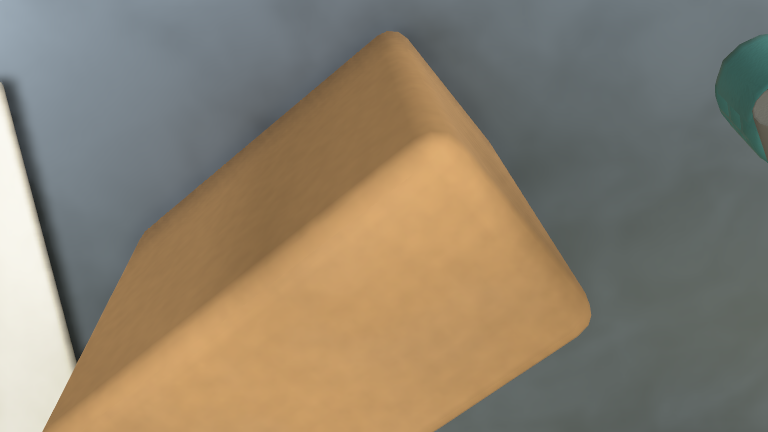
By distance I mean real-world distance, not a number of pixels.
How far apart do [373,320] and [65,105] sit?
17.2 centimetres

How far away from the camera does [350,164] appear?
171mm

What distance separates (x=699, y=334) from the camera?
342 millimetres

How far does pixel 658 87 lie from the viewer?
0.284 metres

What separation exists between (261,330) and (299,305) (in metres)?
0.011

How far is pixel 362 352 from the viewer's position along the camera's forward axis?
0.558 feet

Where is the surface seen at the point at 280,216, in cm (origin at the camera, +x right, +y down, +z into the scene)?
(-2.7, 0.0, 17.9)

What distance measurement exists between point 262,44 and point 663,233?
195 mm

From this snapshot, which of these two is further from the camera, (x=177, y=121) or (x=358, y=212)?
(x=177, y=121)

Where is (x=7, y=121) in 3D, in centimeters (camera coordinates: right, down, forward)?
(-14.4, -3.6, 26.4)

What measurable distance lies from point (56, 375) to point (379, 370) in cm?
20.8

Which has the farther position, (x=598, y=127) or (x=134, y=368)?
(x=598, y=127)

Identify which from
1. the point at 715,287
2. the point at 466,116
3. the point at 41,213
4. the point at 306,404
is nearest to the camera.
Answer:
the point at 306,404

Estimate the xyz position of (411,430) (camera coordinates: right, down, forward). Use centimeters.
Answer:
(0.7, 5.7, 18.3)

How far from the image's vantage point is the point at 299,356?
6.66 inches

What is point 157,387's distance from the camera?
17.0 centimetres

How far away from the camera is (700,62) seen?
280 mm

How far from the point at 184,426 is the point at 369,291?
0.061 metres

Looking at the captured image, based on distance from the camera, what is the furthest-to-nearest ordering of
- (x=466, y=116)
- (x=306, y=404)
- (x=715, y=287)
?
(x=715, y=287)
(x=466, y=116)
(x=306, y=404)

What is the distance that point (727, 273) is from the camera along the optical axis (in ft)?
1.073

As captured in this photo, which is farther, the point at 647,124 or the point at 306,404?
the point at 647,124

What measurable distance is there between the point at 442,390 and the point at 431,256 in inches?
1.57

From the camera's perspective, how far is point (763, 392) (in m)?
0.362
